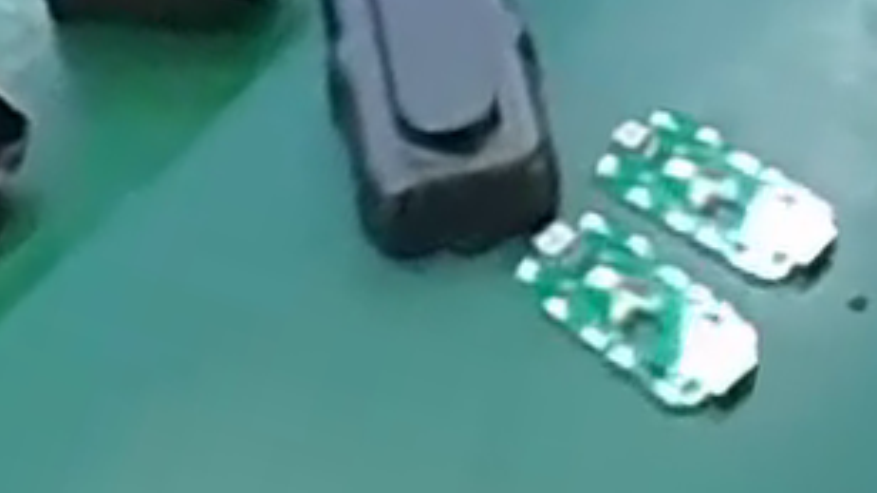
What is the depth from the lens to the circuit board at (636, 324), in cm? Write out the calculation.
Edges: (537, 232), (740, 389)
Physical span parallel to the image plane ≈ 6.2 cm
Span in the image = √((740 − 537)² + (389 − 232)²) = 257 px
Focal length ≈ 2090 px
Depth = focal length × physical span ÷ span in the image = 2090 × 6.2 ÷ 257 = 50.4 cm
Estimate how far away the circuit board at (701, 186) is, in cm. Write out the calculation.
Edges: (613, 131), (826, 258)
Physical span parallel to the image plane ≈ 6.3 cm
Span in the image = √((826 − 613)² + (258 − 131)²) = 248 px
Depth = focal length × physical span ÷ span in the image = 2090 × 6.3 ÷ 248 = 53.1 cm
